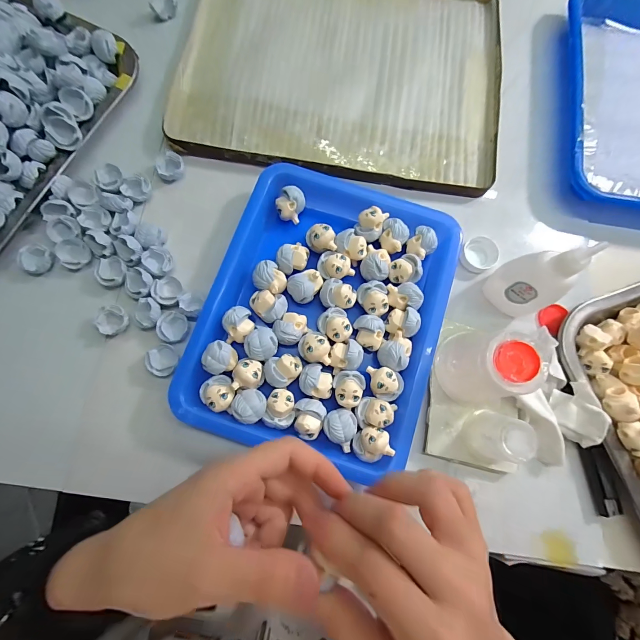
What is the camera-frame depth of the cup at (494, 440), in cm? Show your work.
Edge pixels: (461, 428), (536, 451)
Real size parallel to the image plane ≈ 5.5 cm
Size in pixels = √((536 − 461)² + (451 − 428)²) = 78 px
Focal length ≈ 330 px
Depth = focal length × real size / size in pixels = 330 × 5.5 / 78 = 23.3 cm
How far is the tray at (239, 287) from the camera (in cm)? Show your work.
Edge pixels: (335, 177), (248, 446)
Real size parallel to the image plane ≈ 22.2 cm
Size in pixels = √((335 − 248)² + (446 − 177)²) = 283 px
Depth = focal length × real size / size in pixels = 330 × 22.2 / 283 = 25.9 cm
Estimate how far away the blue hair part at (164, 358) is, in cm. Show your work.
Edge pixels: (144, 358), (179, 358)
Real size parallel to the image plane ≈ 2.7 cm
Size in pixels = 179 − 144 = 35 px
Depth = focal length × real size / size in pixels = 330 × 2.7 / 35 = 25.5 cm
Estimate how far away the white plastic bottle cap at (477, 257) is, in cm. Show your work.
Edge pixels: (460, 255), (499, 255)
Real size parallel to the image plane ≈ 3.4 cm
Size in pixels = 499 − 460 = 39 px
Depth = focal length × real size / size in pixels = 330 × 3.4 / 39 = 28.8 cm
